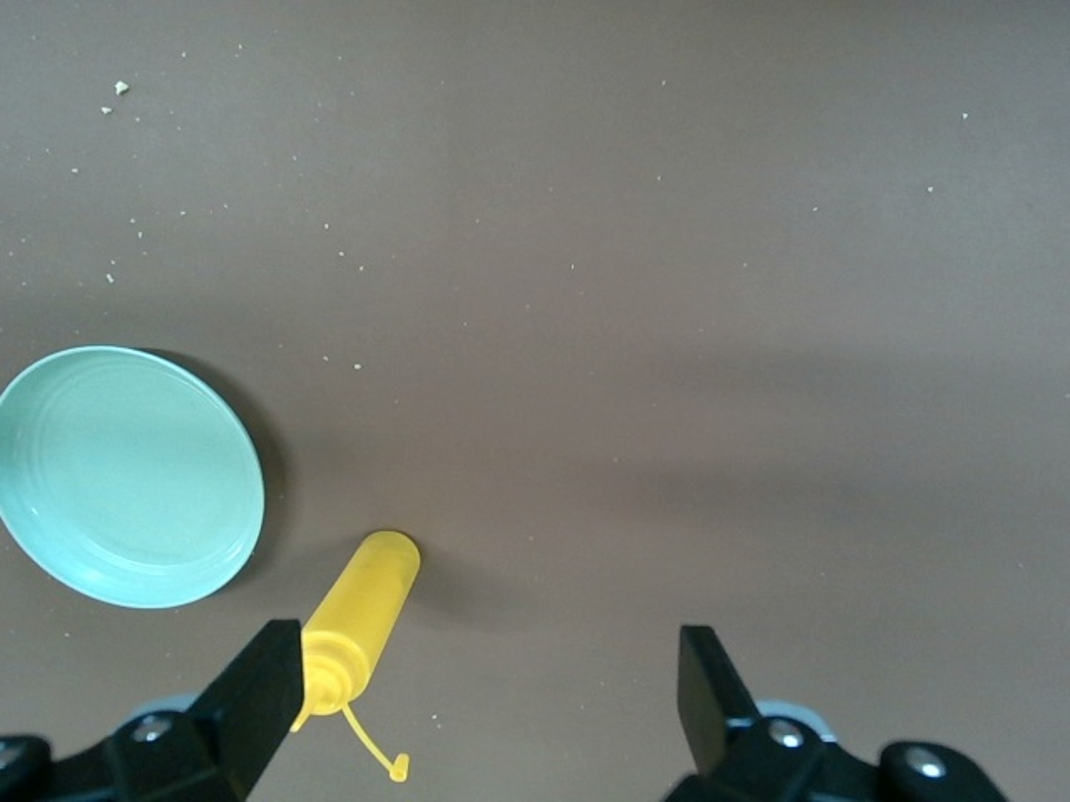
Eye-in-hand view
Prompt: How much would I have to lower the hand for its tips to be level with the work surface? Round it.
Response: approx. 0.29 meters

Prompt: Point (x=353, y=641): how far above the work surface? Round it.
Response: approx. 0.12 meters

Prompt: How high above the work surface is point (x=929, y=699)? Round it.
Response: approx. 0.00 meters

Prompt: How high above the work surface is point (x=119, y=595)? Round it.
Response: approx. 0.02 meters

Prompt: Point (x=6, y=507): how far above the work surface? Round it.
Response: approx. 0.02 meters

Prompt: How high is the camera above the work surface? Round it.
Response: approx. 0.44 meters

